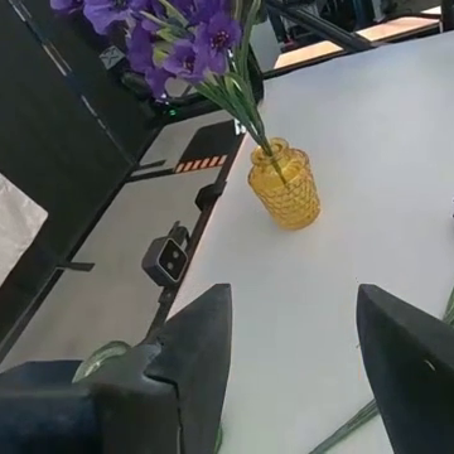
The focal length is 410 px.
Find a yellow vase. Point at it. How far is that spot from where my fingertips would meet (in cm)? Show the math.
Where the fingertips would meet: pixel (299, 298), depth ≈ 10.9 cm
Yellow vase: pixel (285, 187), depth ≈ 46.9 cm
Forward = object depth - fingertip depth = 46.9 - 10.9 = 36.0 cm
Right of the fingertips ≈ 1.9 cm
Down from the fingertips ≈ -6.6 cm
Straight-line distance = √(forward² + right² + down²) = √(36.0² + 1.9² + (-6.6)²) = 36.6 cm
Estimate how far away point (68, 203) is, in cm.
242.6
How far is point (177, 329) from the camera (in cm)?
7.6
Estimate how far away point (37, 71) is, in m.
2.301
